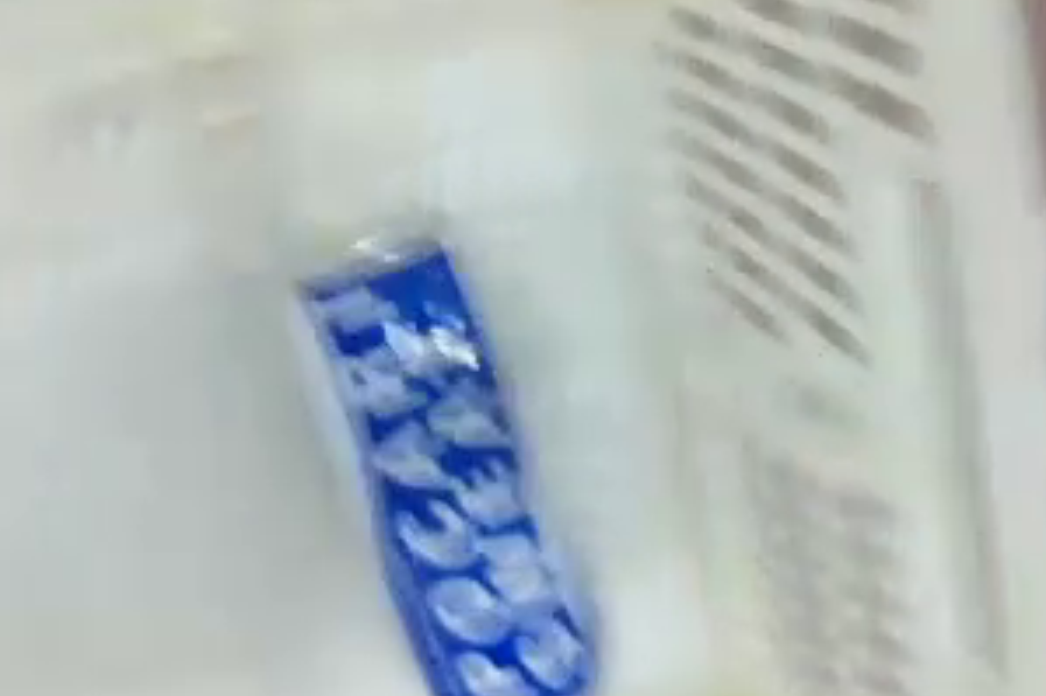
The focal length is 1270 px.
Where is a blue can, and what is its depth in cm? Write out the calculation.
Location: (446, 487)
Edge pixels: (373, 517), (524, 460)
Size in pixels = sqrt((524 - 373)^2 + (517 - 460)^2) = 161 px
Real size ≈ 3.7 cm
Distance from the camera = focal length * real size / size in pixels = 1270 * 3.7 / 161 = 29.2 cm
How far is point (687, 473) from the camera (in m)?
0.374
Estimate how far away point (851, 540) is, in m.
0.289
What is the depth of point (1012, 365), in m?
0.202
